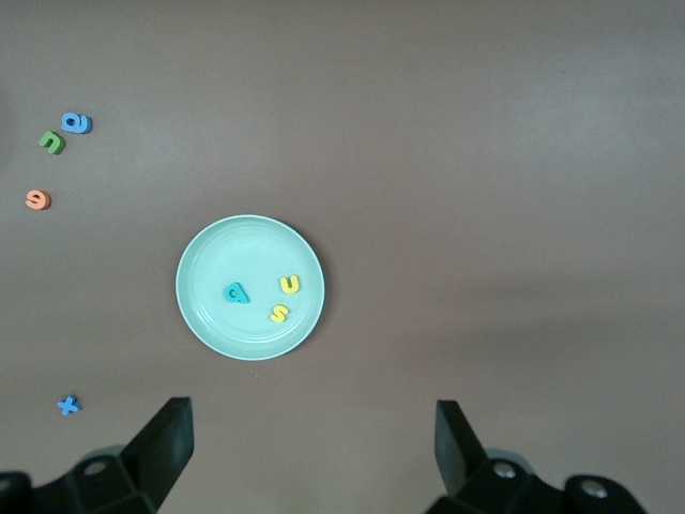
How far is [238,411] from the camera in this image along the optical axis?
1.985ft

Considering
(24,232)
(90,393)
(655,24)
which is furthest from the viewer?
(90,393)

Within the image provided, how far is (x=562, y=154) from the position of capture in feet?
1.79

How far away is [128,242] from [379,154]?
362mm

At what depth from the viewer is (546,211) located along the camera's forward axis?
1.826 feet

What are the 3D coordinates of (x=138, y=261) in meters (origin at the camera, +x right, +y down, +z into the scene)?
(-0.286, 0.004, 0.571)

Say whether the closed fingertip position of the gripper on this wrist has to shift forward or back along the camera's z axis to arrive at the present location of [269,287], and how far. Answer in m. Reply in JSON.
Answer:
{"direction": "forward", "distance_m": 0.407}

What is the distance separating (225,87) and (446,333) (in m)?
0.45

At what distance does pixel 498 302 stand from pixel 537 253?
86 mm

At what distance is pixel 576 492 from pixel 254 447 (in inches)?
23.48

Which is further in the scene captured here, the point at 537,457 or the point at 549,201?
the point at 537,457

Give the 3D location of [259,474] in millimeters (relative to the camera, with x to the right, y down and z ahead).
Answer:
(-129, 326, 621)

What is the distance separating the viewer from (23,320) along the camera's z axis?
1.920 feet

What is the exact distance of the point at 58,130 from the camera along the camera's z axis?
0.54 m

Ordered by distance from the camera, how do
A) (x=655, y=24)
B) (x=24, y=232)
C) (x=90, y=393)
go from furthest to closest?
(x=90, y=393) > (x=24, y=232) > (x=655, y=24)

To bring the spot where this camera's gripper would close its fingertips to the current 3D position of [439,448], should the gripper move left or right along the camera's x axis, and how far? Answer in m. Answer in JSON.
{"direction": "right", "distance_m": 0.042}

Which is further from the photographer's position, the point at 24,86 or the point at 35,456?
the point at 35,456

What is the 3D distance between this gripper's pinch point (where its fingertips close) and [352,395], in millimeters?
457

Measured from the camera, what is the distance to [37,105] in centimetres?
53.9

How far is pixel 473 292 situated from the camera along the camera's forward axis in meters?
0.57

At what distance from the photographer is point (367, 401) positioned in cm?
60.0

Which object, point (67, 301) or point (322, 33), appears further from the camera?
point (67, 301)

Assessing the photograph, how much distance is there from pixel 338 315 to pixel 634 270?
41.4 cm

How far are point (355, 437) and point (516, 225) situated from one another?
380 millimetres

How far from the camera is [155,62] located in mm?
530

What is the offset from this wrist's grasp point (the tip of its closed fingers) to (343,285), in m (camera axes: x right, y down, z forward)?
(0.008, -0.023, 0.410)

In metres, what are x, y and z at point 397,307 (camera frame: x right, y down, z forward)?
(0.073, 0.068, 0.578)
